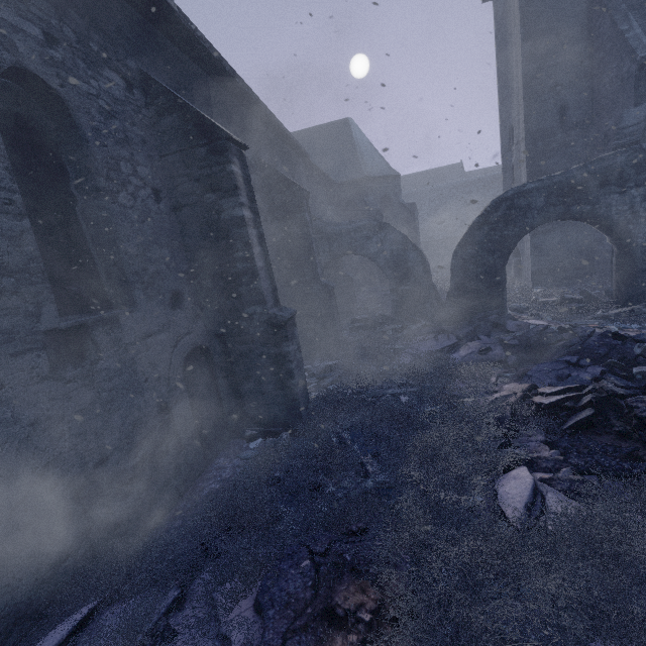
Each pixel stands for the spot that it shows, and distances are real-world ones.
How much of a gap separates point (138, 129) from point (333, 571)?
6058 millimetres

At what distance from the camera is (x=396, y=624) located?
239 centimetres

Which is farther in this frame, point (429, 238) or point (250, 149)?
point (429, 238)

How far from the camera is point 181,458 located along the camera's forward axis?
4.79m

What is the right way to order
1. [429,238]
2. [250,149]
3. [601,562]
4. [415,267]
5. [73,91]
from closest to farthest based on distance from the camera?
[601,562] → [73,91] → [250,149] → [415,267] → [429,238]

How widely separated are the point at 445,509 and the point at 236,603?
6.94ft

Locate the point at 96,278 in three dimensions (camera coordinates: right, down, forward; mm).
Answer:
(-2927, -580, 4172)

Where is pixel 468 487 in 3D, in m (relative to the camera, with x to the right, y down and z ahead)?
(1.68, 1.89, 3.73)

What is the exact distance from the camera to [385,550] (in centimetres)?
304

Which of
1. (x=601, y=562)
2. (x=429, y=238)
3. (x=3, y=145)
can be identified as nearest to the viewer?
(x=601, y=562)

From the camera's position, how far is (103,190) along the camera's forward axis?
404 centimetres

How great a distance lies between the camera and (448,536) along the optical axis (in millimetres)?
3094

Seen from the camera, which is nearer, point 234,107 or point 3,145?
point 3,145

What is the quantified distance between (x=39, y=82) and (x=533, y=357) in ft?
28.4

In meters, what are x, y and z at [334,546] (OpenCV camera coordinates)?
(0.11, 2.17, 3.14)

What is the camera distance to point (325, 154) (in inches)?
874

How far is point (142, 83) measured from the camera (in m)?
4.87

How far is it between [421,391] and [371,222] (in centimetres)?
702

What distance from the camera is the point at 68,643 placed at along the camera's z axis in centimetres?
267

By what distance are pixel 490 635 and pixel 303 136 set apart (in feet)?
86.7

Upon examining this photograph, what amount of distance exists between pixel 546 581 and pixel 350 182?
843 inches

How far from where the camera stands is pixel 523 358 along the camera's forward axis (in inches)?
262
